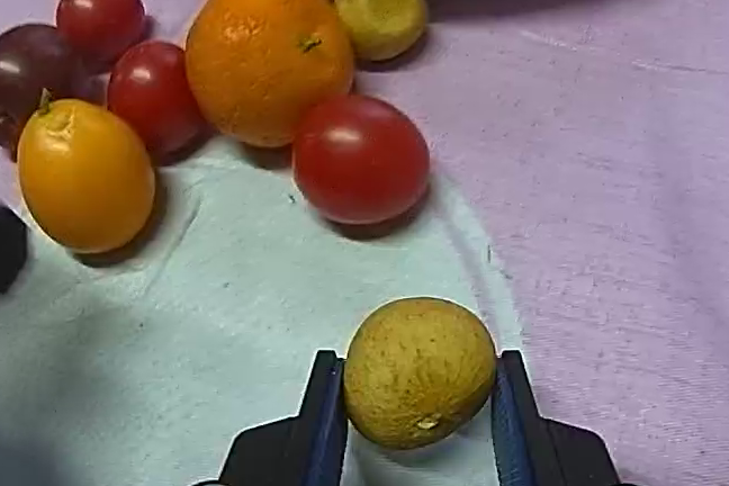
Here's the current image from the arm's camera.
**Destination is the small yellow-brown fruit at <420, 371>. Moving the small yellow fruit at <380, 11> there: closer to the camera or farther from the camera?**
closer

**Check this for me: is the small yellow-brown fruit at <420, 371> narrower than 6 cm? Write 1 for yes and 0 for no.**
1

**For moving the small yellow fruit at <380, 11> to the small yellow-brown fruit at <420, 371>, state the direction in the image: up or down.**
down

